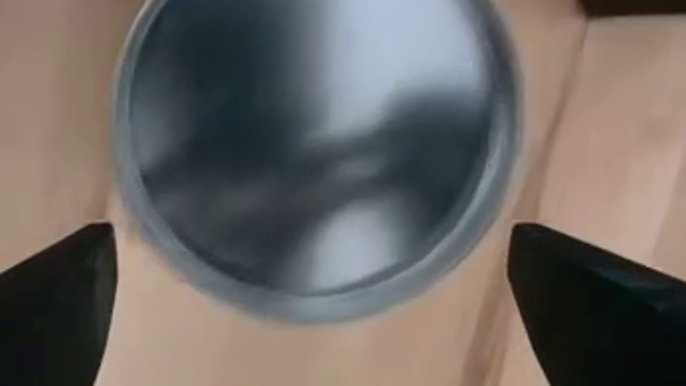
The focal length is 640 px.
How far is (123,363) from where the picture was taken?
205 millimetres

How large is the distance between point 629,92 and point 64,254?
18.9cm

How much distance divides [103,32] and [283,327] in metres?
0.110

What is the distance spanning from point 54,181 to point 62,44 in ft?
0.136

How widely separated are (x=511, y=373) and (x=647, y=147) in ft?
0.292

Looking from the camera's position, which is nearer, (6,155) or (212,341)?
(6,155)

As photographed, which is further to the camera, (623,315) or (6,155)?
(6,155)

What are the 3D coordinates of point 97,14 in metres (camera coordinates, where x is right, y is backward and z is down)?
(-0.072, -0.176, -0.052)

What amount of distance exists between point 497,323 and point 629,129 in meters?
0.078

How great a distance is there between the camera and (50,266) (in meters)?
0.082

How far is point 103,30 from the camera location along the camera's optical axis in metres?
0.177

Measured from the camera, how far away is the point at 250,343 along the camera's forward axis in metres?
0.212

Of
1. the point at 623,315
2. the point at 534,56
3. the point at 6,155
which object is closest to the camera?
the point at 623,315

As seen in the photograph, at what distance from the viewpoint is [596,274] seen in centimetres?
8.9

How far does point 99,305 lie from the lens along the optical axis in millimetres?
93

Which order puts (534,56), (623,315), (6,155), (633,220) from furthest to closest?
(633,220) → (534,56) → (6,155) → (623,315)

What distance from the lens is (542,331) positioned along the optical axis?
0.103m

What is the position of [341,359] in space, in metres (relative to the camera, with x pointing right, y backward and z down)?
(-0.002, -0.220, 0.055)

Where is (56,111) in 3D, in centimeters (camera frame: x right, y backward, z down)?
(-8.6, -18.0, -2.4)

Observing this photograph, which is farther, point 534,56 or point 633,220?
point 633,220

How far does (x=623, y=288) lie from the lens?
0.085 meters

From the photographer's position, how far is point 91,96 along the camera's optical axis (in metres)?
0.181

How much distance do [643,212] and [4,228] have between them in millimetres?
208
